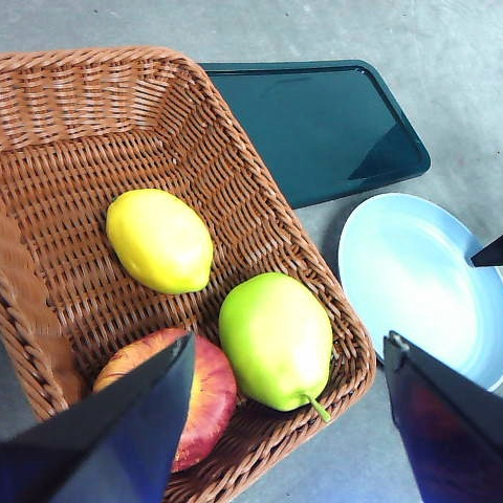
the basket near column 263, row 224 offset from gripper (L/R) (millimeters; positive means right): -20
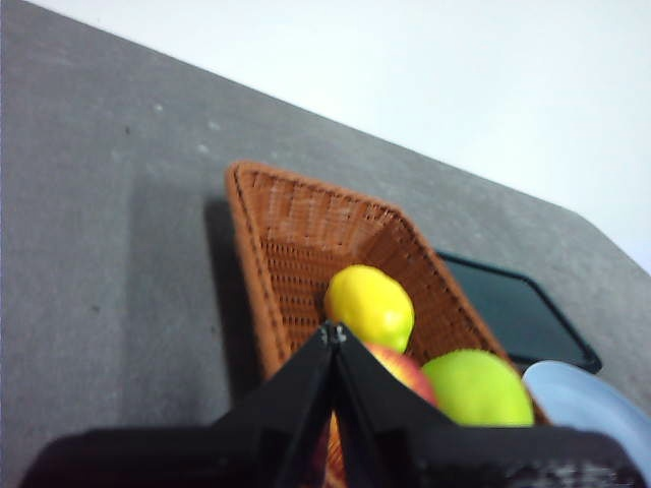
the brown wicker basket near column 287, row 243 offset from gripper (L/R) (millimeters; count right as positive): -42
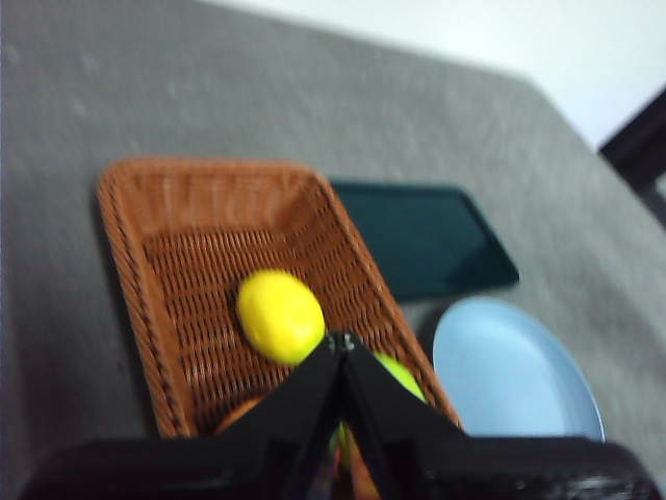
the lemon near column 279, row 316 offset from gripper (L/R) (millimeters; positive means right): -43
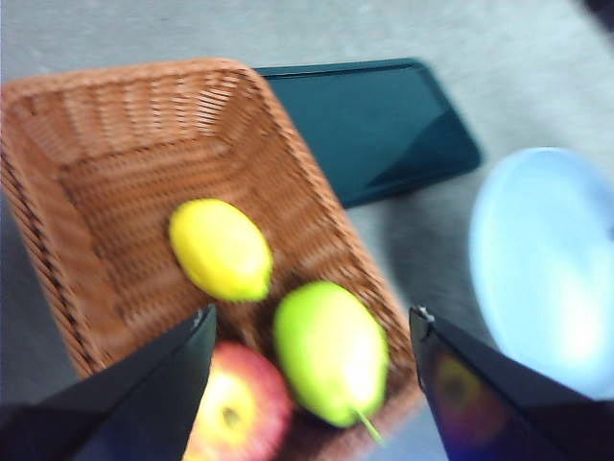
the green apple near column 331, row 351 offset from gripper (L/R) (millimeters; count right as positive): 10
